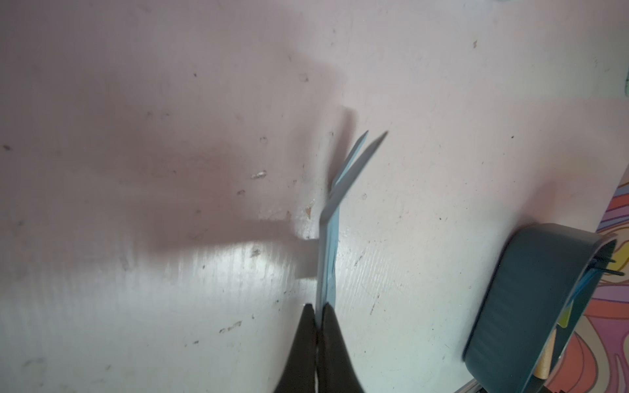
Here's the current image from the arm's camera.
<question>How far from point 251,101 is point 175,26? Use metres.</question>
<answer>0.033 m</answer>
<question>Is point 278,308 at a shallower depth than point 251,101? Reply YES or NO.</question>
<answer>NO</answer>
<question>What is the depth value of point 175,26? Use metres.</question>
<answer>0.077 m</answer>
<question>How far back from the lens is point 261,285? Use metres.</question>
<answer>0.124 m</answer>
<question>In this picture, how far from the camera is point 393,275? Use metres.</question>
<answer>0.182 m</answer>
